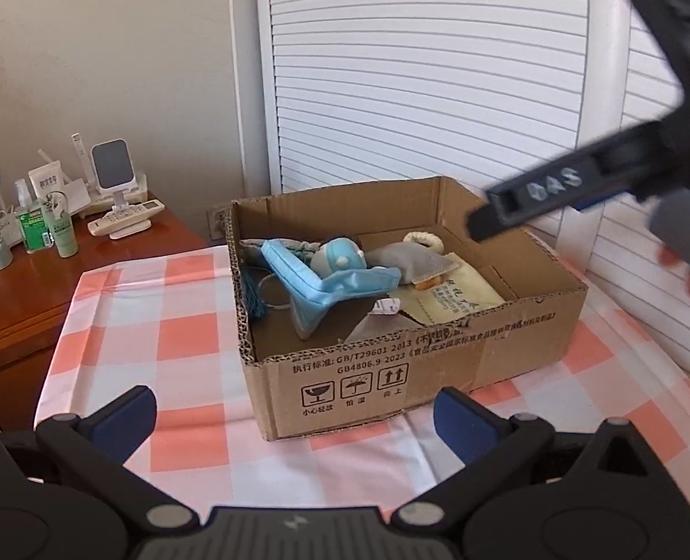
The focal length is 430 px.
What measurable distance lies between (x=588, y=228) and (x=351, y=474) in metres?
0.407

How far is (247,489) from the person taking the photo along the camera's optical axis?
0.798ft

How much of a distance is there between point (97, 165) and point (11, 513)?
70.6 cm

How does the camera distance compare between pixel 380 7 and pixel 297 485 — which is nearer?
pixel 297 485

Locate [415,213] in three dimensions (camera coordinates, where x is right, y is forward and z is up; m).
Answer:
(0.085, 0.503, 0.079)

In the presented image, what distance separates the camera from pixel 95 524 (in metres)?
0.049

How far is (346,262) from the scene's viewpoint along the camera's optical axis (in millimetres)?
364

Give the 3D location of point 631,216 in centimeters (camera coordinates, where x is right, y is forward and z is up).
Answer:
(33.7, 41.5, 7.5)

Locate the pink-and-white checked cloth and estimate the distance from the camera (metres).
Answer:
(185,340), 0.359 metres

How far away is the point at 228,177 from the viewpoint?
104.4 cm

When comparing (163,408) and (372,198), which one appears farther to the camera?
(372,198)

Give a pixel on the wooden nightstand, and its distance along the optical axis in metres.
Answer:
[12,300], 0.488 metres

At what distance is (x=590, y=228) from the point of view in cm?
46.1

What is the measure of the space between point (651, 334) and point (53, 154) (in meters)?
1.085

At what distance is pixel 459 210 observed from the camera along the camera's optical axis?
47.0 centimetres

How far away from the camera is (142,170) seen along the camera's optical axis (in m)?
0.885

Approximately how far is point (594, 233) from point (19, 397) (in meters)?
0.817

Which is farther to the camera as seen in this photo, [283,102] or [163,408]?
[283,102]

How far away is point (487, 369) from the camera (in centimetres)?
29.7
